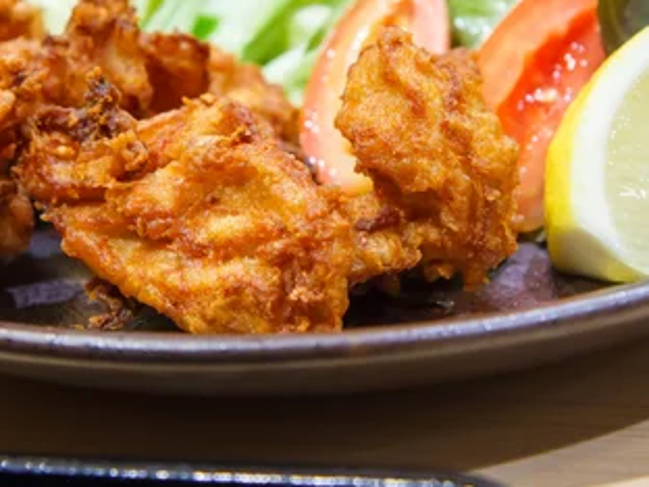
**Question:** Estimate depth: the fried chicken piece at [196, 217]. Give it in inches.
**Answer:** Around 13.1 in

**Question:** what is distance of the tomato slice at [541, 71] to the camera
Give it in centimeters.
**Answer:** Around 38.8 cm

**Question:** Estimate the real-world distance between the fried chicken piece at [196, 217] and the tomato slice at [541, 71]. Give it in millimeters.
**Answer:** Around 93 mm

